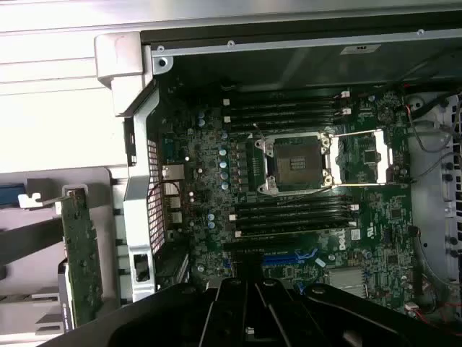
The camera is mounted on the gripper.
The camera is 36.7cm above the work surface.
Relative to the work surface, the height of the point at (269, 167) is 1.8cm.
